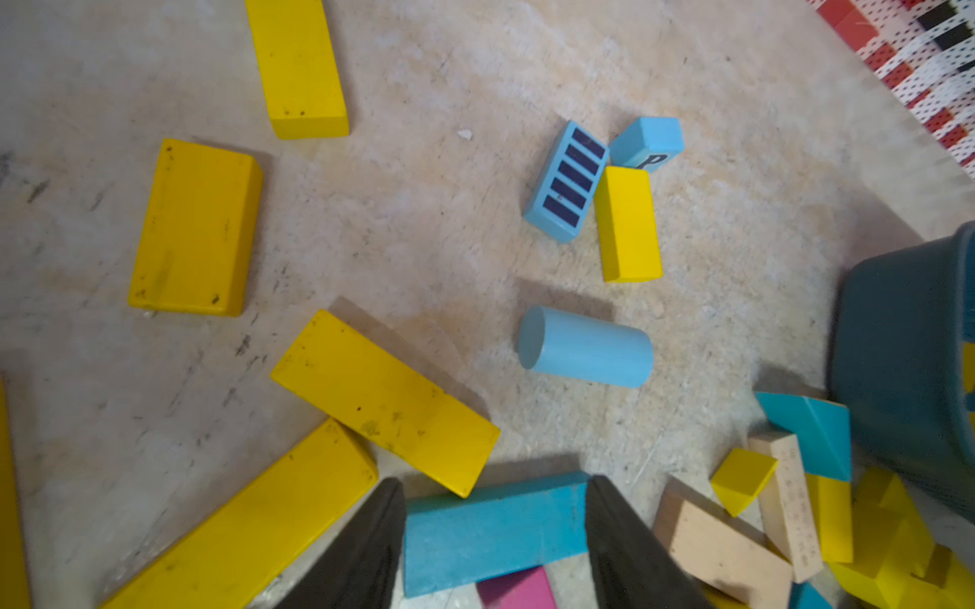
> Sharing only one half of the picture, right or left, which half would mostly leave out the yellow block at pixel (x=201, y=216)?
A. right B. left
A.
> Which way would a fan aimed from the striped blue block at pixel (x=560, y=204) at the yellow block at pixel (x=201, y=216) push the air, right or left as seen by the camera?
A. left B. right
A.
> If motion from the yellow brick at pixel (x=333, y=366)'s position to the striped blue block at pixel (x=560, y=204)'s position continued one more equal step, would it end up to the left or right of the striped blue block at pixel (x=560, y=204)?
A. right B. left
A.
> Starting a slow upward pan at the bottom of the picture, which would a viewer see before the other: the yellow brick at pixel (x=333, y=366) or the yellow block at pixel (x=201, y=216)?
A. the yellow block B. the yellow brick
B.
